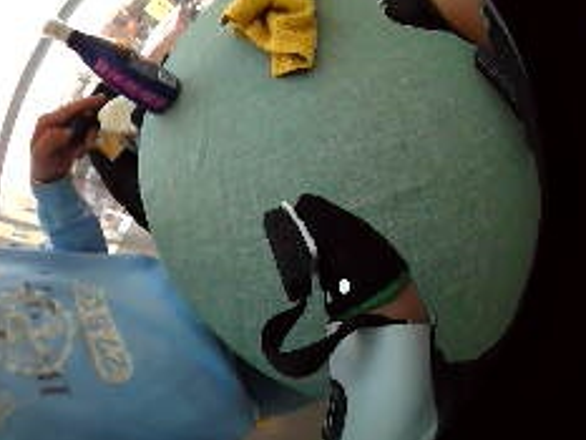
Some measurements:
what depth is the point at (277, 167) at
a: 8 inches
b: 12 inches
a: 8 inches
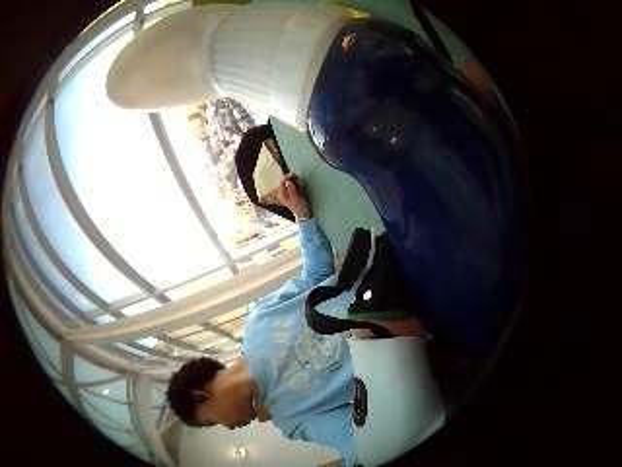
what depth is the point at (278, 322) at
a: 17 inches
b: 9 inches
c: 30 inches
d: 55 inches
a: 17 inches
